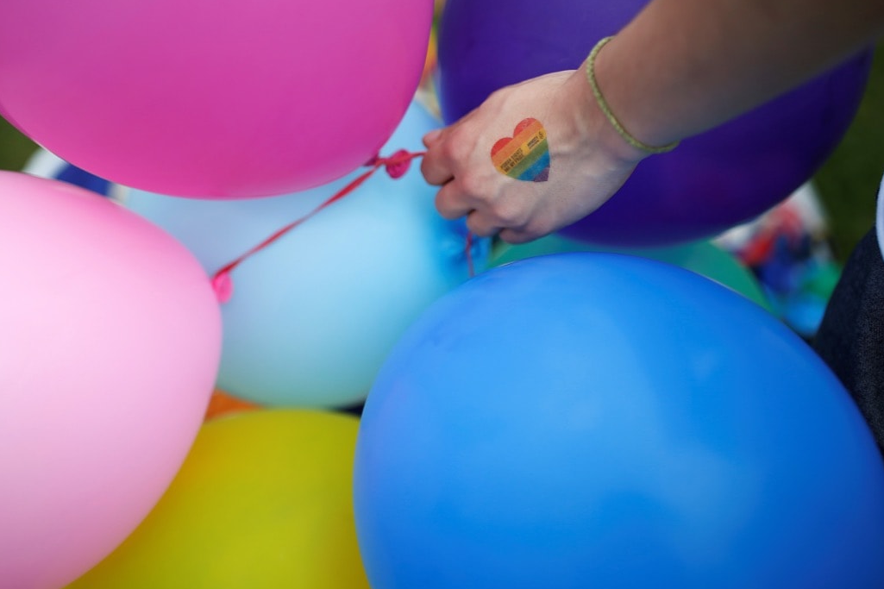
Q: How far does the yellow beaded bracelet at [610, 111] extend at its longest?
A: 0.064m.
Q: Along the viewing direction, how far away is the green balloon at [669, 254]?
A: 0.922m.
Q: Which one is deeper in the image, the light blue balloon at [321, 277] or the yellow beaded bracelet at [610, 111]?
A: The light blue balloon.
